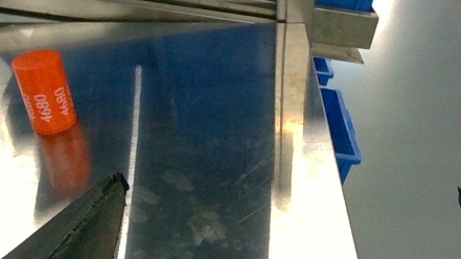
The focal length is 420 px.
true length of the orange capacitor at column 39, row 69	3.6 inches
